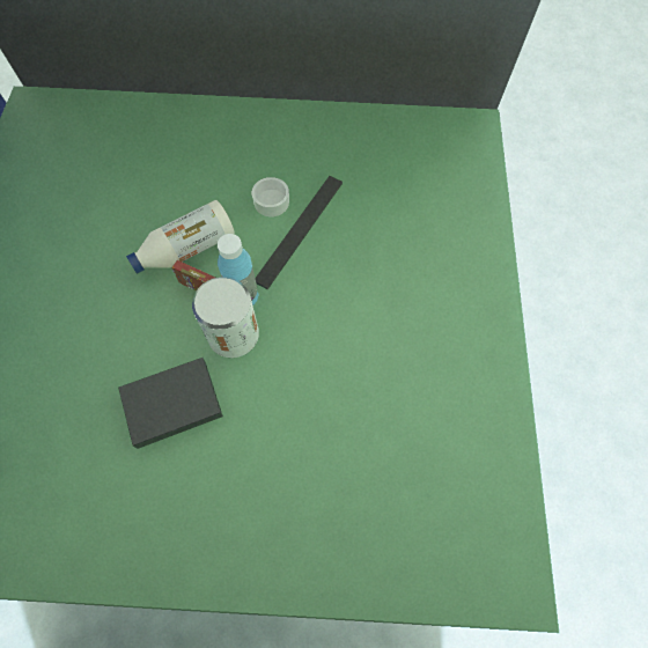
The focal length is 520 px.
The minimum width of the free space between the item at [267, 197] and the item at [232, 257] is 124 millimeters.
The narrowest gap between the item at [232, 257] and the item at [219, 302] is 7 millimeters.
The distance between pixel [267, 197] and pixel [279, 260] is 126 millimeters.
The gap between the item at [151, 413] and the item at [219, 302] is 19 millimeters.
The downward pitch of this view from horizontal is 66°.
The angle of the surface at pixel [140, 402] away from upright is 90°.
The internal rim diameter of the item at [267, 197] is 50 millimeters.
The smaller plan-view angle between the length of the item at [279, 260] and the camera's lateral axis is 60°.
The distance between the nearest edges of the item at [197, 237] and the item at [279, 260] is 66 millimeters.
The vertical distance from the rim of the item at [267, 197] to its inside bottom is 24 millimeters.
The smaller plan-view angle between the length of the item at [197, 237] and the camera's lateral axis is 33°.
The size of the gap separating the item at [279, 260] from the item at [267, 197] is 28 millimeters.
